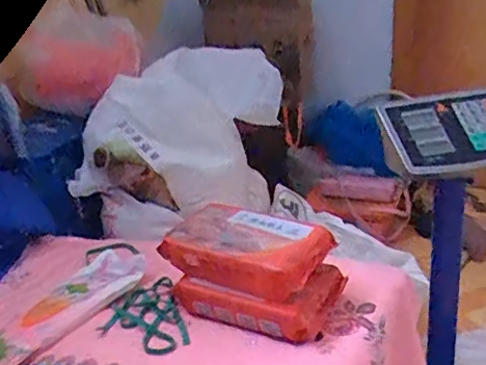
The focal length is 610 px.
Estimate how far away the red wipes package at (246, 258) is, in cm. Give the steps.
Endpoints: (165, 235), (317, 268)
Physical span ≈ 19.2 cm
Span in the image = sqrt((317 - 165)^2 + (268 - 235)^2) = 156 px
Distance = focal length * physical span / span in the image = 610 * 19.2 / 156 = 75.1 cm
